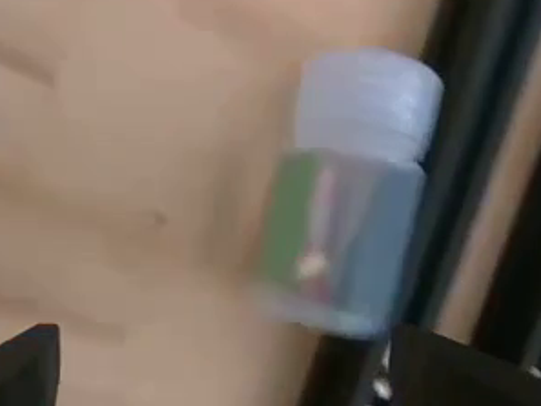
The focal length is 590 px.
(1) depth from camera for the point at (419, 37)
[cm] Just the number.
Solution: 17.9
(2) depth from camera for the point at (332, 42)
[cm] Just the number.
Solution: 16.6
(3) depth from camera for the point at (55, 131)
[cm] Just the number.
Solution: 13.3
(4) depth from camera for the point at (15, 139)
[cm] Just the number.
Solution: 12.9
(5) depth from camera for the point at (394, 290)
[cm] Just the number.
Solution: 16.0
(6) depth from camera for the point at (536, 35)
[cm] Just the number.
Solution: 17.9
